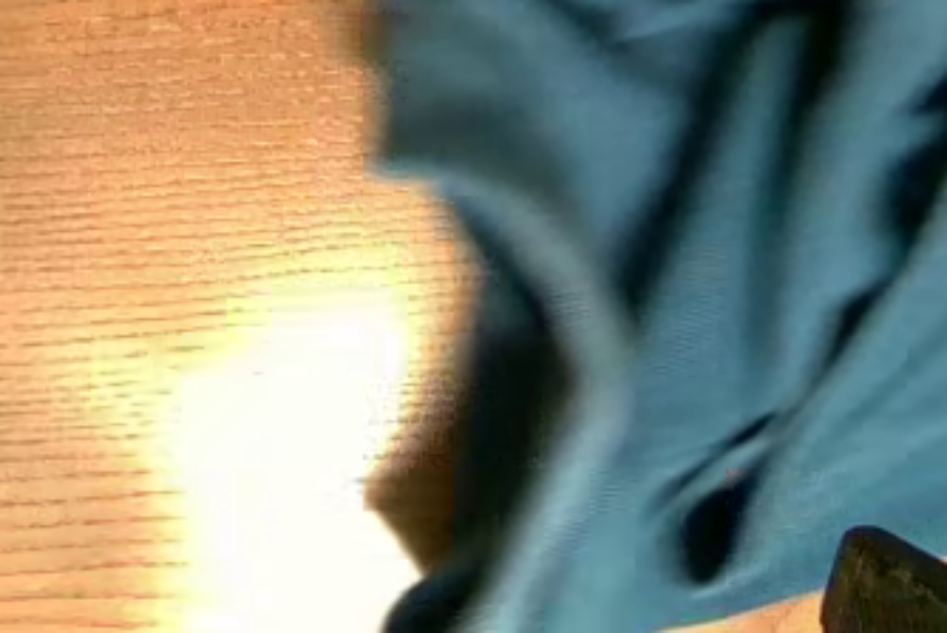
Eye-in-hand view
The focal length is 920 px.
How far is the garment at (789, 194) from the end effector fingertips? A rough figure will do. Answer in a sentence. Distance from the claw tips to the garment at (789, 194) is estimated at 196 millimetres.
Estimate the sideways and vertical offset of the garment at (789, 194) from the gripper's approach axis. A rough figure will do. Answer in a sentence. To line the gripper up with the garment at (789, 194) in its own frame, it should move 113 millimetres to the right and 22 millimetres down.
